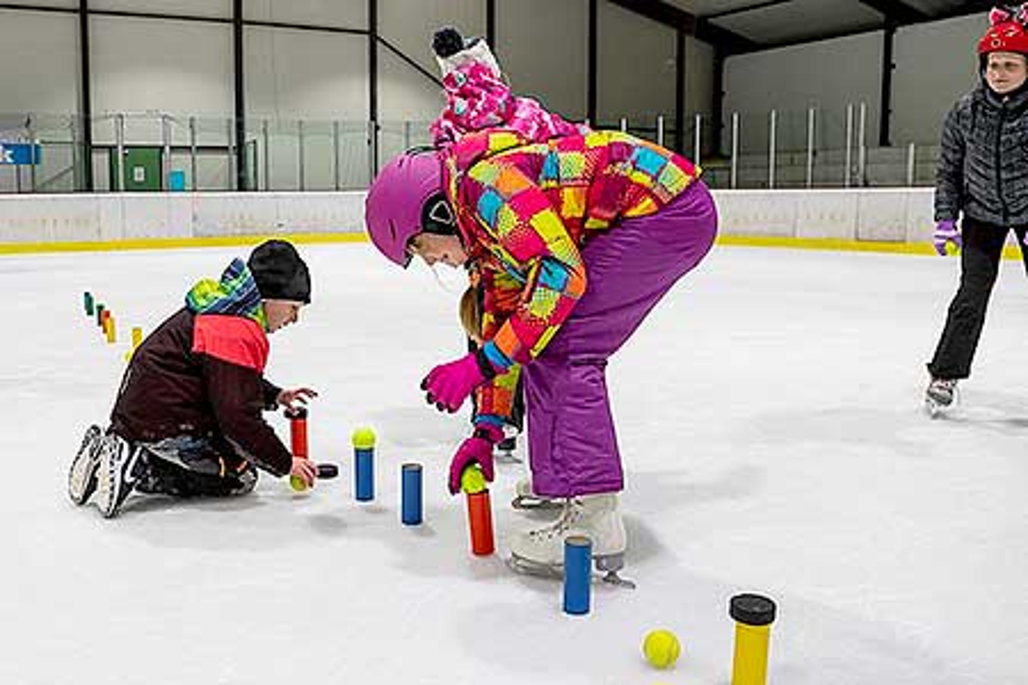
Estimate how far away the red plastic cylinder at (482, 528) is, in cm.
231.1
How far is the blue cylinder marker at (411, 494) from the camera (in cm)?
251.2
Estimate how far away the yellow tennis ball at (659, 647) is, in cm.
175.3
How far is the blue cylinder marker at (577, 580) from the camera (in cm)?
194.8
